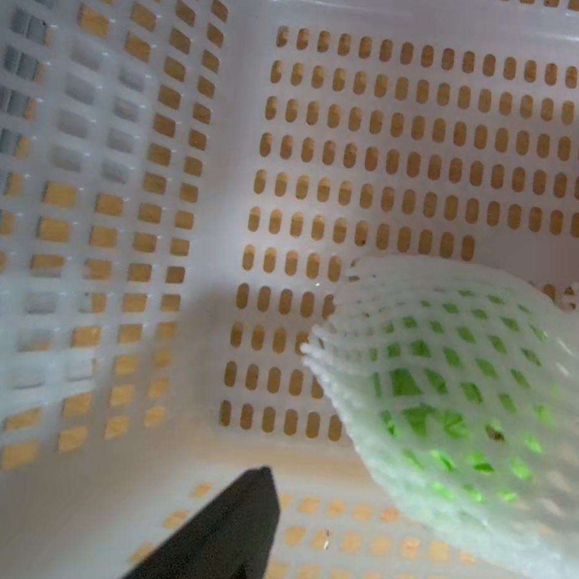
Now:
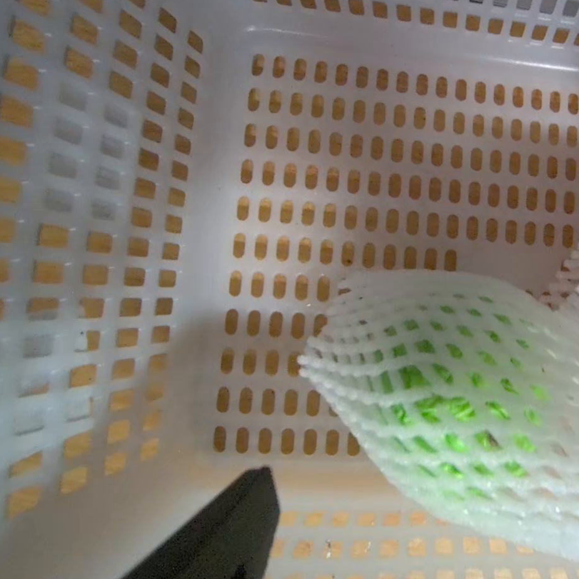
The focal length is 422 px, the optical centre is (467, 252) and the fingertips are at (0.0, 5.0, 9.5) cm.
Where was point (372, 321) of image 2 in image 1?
[375, 314]
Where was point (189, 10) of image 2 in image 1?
out of view
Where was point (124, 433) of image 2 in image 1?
[128, 398]
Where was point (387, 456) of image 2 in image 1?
[376, 464]
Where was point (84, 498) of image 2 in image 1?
[82, 457]
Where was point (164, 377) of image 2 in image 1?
[172, 345]
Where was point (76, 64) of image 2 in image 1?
[91, 23]
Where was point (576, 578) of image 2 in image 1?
out of view
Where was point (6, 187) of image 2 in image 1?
[12, 141]
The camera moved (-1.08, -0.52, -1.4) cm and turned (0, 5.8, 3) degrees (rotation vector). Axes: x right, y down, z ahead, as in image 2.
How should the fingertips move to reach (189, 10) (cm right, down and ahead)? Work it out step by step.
Same point in image 1: out of view, so can't triangulate
Depth ≈ 16.9 cm
Right of the camera ≈ -11.2 cm
Down from the camera ≈ -9.1 cm
From the fingertips = (right, down, depth) - fingertips = (-11.2, -9.1, 16.9) - (0.0, 5.0, 9.5) = (-11.2, -14.1, 7.4) cm
Between the fingers? no
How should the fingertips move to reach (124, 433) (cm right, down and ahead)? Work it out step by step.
Same point in image 1: (128, 398)
Lens distortion: small
Without the rotation = (128, 398) rotated by (0, -5.8, -3) degrees = (61, 432)
Parallax in x = 61 - 124 = -63 px
Pixels from centre = 61 - 467 = -406 px
Depth = (focal length × move right - pixels from centre × move ahead) / parallax = (422 × (-1.08) - (-406) × (-1.4)) / (-63) = (-455.76 - 568.4) / (-63) = -1024.16 / (-63) = 16.3 cm
Right of the camera ≈ -13.4 cm
Down from the camera ≈ 6.5 cm
From the fingertips = (right, down, depth) - fingertips = (-13.4, 6.5, 16.3) - (0.0, 5.0, 9.5) = (-13.4, 1.5, 6.8) cm
Between the fingers? no
